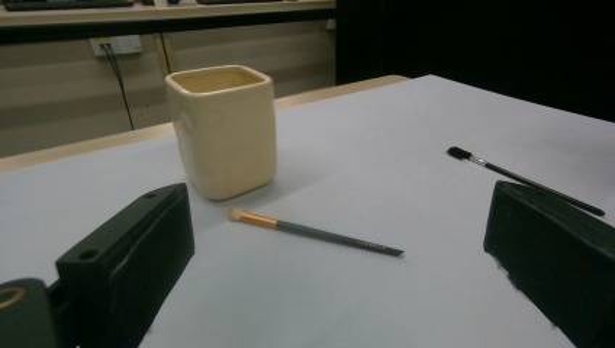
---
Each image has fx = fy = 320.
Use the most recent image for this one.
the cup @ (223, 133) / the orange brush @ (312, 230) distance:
11.3cm
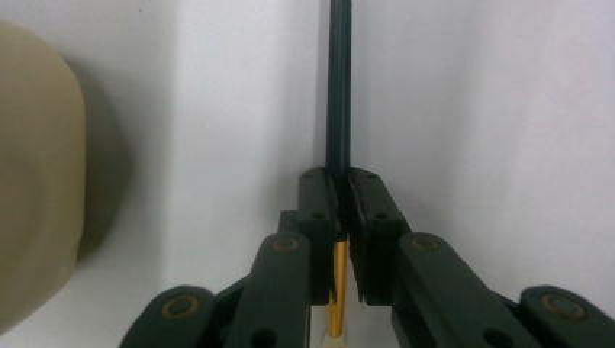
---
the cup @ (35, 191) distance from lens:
7.9cm
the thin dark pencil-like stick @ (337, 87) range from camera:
9.3cm
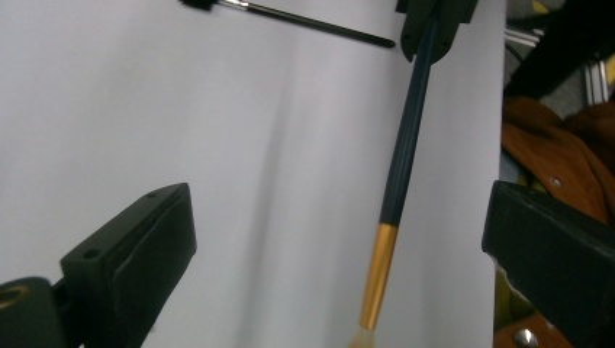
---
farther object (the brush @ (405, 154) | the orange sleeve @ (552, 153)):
The orange sleeve
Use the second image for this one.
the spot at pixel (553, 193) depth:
11.2cm
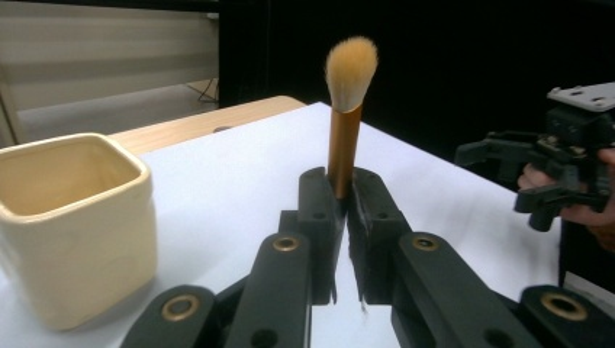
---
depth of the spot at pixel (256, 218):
36.2cm
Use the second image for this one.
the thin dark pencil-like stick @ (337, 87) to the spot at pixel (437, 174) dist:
4.7cm
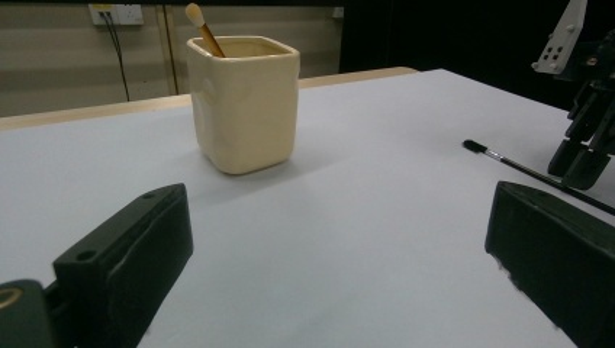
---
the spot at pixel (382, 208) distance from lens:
28.1cm
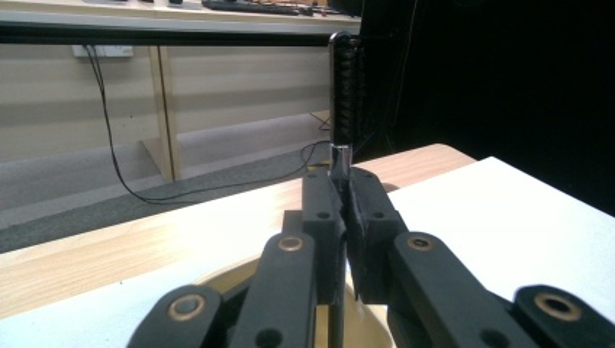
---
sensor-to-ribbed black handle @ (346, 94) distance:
9.0cm
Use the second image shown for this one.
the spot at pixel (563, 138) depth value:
10.8cm
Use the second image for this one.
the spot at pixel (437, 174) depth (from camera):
10.8cm
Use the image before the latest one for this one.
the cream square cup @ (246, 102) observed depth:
25.8cm
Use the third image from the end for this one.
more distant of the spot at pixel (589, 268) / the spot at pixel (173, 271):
The spot at pixel (589, 268)
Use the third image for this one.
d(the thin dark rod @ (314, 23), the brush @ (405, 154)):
15.9cm
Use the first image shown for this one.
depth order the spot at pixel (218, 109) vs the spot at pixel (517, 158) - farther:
The spot at pixel (517, 158)
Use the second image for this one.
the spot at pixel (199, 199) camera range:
10.5cm
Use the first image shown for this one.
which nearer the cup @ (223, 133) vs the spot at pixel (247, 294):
The spot at pixel (247, 294)
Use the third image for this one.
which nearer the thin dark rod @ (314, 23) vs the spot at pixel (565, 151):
The thin dark rod @ (314, 23)
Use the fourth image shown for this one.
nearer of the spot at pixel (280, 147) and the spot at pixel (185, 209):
The spot at pixel (185, 209)
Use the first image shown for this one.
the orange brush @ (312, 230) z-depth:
27.1cm
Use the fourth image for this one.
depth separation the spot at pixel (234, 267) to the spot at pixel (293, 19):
106.3cm
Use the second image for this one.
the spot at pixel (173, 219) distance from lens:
10.6cm
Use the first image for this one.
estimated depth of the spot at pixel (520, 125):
47.4cm
